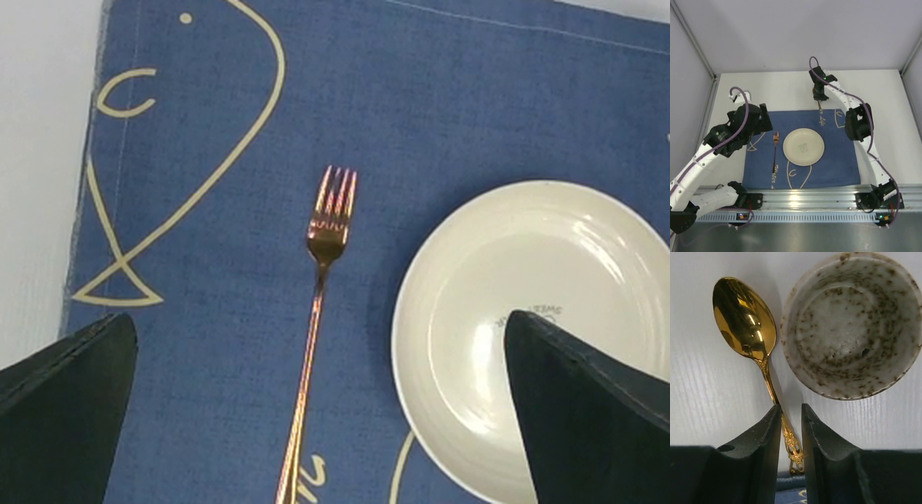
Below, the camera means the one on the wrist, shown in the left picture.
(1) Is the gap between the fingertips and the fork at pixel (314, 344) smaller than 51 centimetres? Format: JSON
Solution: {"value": true}
